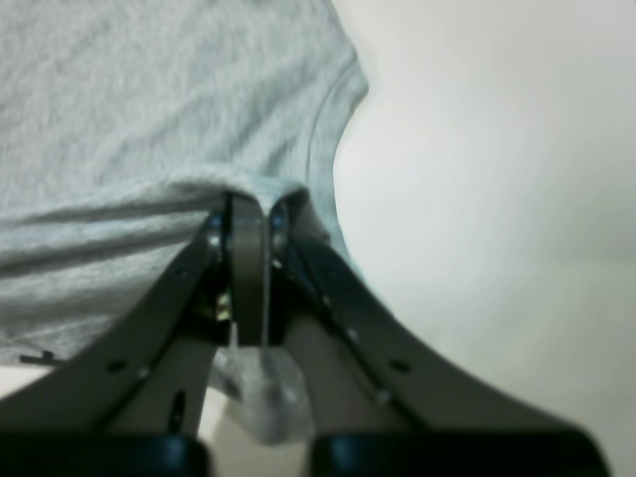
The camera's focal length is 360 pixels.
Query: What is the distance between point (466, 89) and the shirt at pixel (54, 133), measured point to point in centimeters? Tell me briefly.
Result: Point (466, 89) and the shirt at pixel (54, 133) are 28.1 cm apart.
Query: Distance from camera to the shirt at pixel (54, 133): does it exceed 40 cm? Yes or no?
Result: no
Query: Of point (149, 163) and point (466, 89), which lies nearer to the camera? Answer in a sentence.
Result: Of the two, point (149, 163) and point (466, 89), the one nearest the camera is point (149, 163).
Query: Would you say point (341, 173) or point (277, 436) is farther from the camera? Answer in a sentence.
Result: In terms of distance to the camera, between point (341, 173) and point (277, 436) the larger belongs to point (341, 173).
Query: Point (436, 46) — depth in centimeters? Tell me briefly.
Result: The z-distance from the camera to point (436, 46) is 28.0 cm.
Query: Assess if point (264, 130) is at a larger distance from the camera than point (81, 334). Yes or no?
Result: yes
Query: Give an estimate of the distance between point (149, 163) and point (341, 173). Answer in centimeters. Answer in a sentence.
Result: The segment joining point (149, 163) and point (341, 173) has a length of 12.4 cm.
